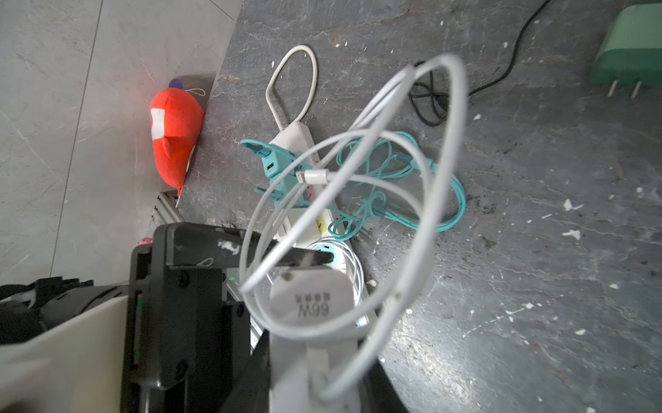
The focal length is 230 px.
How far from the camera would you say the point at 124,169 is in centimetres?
53.8

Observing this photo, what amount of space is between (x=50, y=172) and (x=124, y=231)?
0.207 m

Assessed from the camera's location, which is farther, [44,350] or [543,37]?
[543,37]

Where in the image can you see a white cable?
(444, 143)

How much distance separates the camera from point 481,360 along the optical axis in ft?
0.788

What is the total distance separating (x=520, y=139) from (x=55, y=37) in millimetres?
669

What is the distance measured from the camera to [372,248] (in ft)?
1.003

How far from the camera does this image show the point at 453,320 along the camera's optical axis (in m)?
0.255

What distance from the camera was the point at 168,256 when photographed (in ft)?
0.356

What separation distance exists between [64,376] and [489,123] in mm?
341

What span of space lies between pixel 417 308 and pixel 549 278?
12.5 cm

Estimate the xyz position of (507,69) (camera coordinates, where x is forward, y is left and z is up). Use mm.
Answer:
(233, -192, 130)

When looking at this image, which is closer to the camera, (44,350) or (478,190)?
(44,350)

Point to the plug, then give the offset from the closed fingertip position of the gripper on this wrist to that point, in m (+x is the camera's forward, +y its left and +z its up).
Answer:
[311, 297], offset (-0.017, 0.001, 0.022)

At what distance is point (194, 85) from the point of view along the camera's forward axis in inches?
21.70

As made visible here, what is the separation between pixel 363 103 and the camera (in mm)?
317

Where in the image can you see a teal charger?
(276, 168)

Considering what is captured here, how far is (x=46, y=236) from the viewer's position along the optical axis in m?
0.496

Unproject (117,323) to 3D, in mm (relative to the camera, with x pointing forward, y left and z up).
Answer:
(105, 90, -50)
